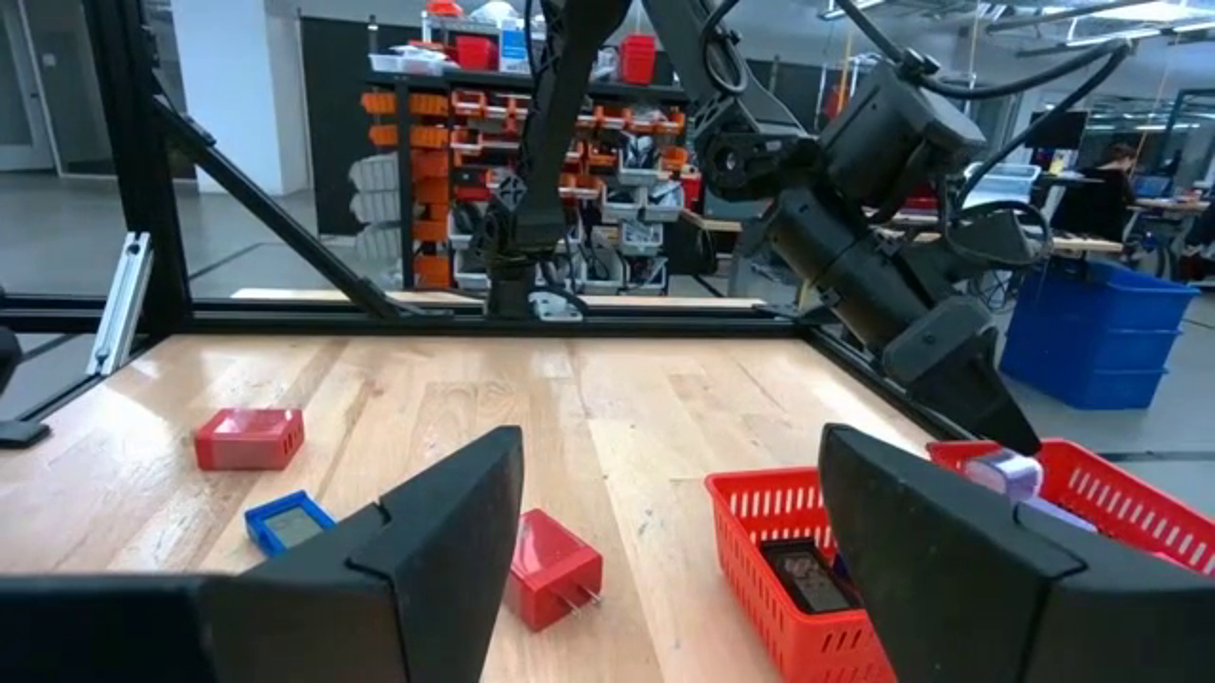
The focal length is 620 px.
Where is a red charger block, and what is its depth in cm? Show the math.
Location: (555, 581)
Opposite edges: (545, 627), (565, 530)
Size in pixels = sqrt((565 - 545)^2 + (627 - 530)^2) = 99 px
Actual size: about 5.0 cm
Distance from the camera = focal length * actual size / size in pixels = 620 * 5.0 / 99 = 31.3 cm
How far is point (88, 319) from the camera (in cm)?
63.7
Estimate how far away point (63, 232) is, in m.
3.46
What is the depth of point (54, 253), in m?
3.06
